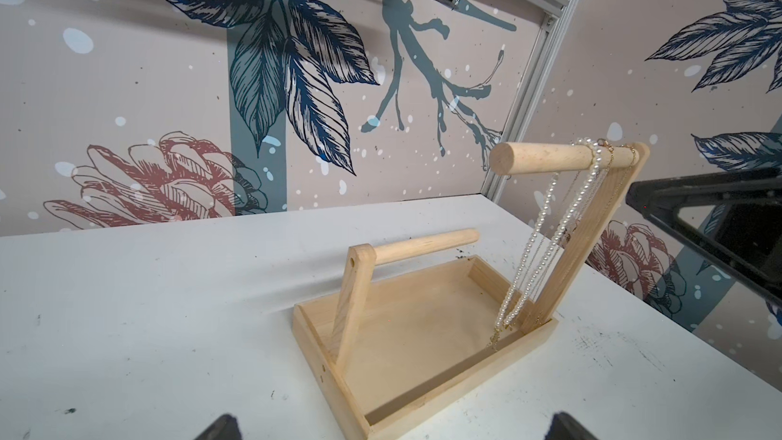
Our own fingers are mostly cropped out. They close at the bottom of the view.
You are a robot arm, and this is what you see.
Before approaching the wooden rod at 513,157, how far must I move horizontally and vertically to be lined up? A rough figure will do.
0.07m to the right and 0.05m up
State the distance between the gripper fingertips and the pale natural-wood jewelry display stand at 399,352. A rough figure will do.
0.28m
Estimate how much forward motion is left before the fingertips draw level with the wooden rod at 513,157. A rough figure will do.
0.13m
